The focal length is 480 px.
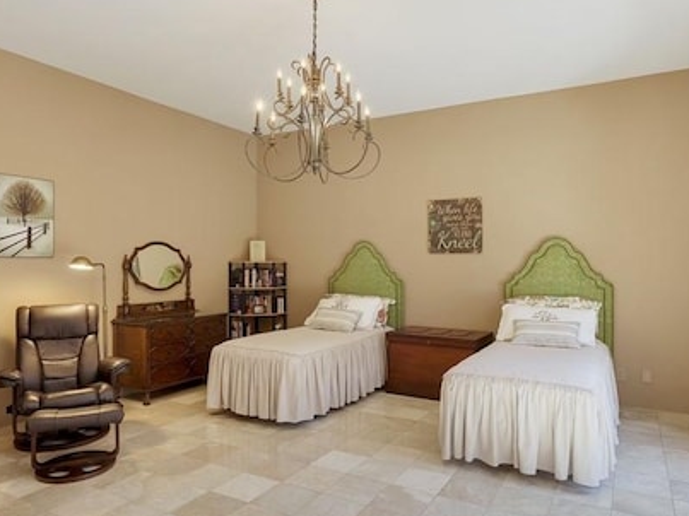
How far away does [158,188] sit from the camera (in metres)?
5.46

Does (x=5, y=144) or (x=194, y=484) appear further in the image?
(x=5, y=144)

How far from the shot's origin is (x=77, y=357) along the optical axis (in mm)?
4059

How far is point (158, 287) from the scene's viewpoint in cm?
541

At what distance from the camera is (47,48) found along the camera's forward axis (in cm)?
410

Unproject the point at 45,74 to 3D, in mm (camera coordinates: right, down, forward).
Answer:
(-2691, -1654, 4446)

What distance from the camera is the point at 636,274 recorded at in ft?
14.4

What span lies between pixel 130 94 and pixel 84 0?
1.95m

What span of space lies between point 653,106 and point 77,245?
5.53 m

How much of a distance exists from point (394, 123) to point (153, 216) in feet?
9.67

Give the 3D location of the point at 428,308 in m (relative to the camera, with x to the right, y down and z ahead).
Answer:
(0.97, 0.58, 5.48)

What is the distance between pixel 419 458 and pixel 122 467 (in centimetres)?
206

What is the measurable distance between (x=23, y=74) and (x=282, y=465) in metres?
3.97

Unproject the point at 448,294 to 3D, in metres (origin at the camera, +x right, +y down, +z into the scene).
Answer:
(1.17, 0.42, 5.35)

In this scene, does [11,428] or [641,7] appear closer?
[641,7]

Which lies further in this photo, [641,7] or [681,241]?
[681,241]

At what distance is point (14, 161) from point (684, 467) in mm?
5707

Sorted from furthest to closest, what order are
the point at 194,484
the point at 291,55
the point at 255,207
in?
the point at 255,207, the point at 291,55, the point at 194,484

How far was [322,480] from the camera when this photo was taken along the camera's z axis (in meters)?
3.09

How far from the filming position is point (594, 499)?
277 centimetres

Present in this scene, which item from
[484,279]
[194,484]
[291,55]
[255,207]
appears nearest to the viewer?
[194,484]

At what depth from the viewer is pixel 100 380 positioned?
13.2 ft

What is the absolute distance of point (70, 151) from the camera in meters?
4.65
